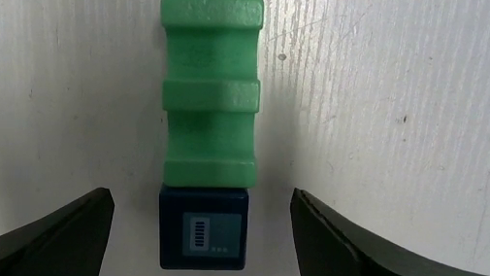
> Trimming the image upward from its lower edge, which of the green notched block at (211, 87) or the dark blue block at (202, 219) is the last to be trimmed off?
the green notched block
> Scanning this photo from top to bottom, which do you reach first, the dark blue block at (202, 219) or the green notched block at (211, 87)?
the green notched block
